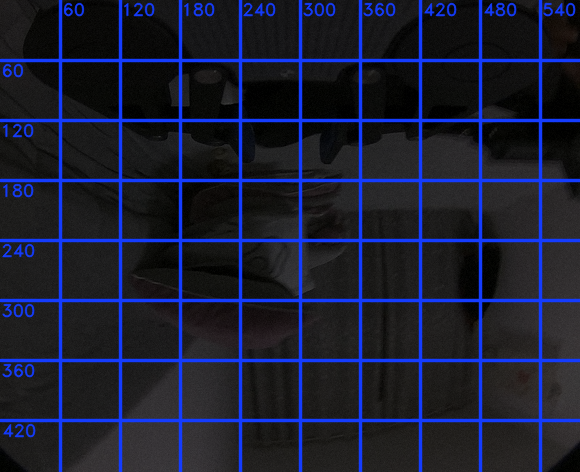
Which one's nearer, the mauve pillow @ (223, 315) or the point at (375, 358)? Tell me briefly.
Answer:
the mauve pillow @ (223, 315)
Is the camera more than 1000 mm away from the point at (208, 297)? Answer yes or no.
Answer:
No.
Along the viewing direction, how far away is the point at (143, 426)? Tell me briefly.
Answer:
Estimated at 601 mm.
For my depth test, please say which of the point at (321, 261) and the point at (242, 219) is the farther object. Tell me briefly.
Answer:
The point at (321, 261), it's more distant.
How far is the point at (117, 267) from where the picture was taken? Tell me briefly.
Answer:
444 mm, roughly.
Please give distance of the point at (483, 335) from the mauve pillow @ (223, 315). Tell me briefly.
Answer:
My estimate is 3235 mm.
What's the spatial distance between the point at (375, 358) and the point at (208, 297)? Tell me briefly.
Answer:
roughly 2373 mm
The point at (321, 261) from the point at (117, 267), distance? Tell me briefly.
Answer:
I get 620 mm.
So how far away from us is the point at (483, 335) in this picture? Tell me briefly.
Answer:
About 2339 mm.
